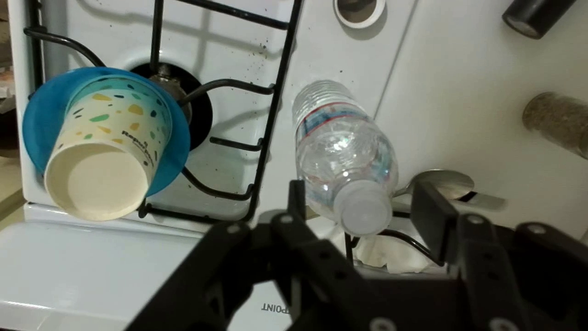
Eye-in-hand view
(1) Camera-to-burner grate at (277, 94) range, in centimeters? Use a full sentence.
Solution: The estimated depth of the burner grate at (277, 94) from the camera is 34cm.
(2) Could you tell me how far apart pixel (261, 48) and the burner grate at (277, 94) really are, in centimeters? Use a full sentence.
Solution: distance from pixel (261, 48) to the burner grate at (277, 94) is roughly 5cm
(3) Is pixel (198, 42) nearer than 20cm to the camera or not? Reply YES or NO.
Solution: NO
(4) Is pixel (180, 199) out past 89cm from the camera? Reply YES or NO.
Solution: NO
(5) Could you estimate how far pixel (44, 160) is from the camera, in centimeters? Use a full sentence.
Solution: Pixel (44, 160) has a depth from the camera of 26cm.
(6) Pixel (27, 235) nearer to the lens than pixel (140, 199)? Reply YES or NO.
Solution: NO
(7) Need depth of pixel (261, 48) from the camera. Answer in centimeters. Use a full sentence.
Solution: Pixel (261, 48) lies at roughly 34cm from the camera.
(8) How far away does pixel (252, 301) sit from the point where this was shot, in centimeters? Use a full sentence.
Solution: Measured from the camera, pixel (252, 301) is 36cm away.
